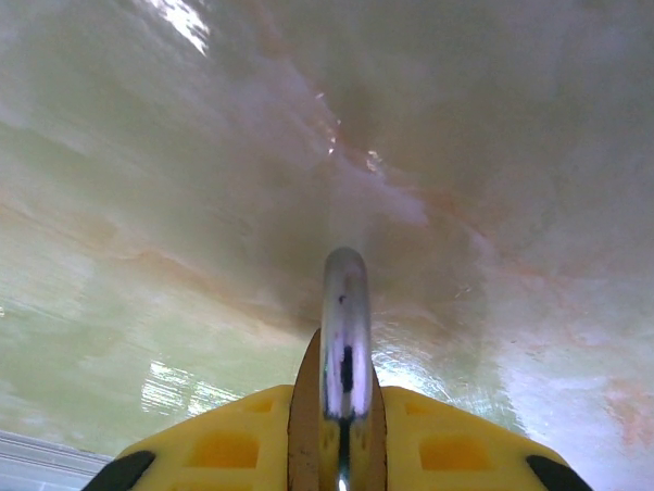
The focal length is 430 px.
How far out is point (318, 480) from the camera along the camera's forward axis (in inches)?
2.53

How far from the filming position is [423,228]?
0.231 ft

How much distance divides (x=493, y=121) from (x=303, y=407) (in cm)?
5.7

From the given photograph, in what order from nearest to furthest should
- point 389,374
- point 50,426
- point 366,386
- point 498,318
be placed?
point 366,386, point 498,318, point 389,374, point 50,426

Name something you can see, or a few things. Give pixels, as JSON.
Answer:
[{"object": "chrome shackle", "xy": [344, 315]}]

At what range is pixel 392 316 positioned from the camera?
91mm

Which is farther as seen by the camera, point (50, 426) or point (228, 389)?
point (50, 426)

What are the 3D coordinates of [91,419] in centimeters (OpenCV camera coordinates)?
(-8.5, 6.3, 15.4)

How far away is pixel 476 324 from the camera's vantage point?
91mm

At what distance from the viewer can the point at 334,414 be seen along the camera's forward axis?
0.196 feet

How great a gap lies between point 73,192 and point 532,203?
2.88 inches

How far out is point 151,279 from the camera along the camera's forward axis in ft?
0.28

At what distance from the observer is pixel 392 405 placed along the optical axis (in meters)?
0.08

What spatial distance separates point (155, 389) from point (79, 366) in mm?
22

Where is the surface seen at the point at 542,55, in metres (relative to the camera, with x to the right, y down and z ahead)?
(0.025, -0.022, 0.049)

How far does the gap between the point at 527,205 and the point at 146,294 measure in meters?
0.08

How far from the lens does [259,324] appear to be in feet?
0.32
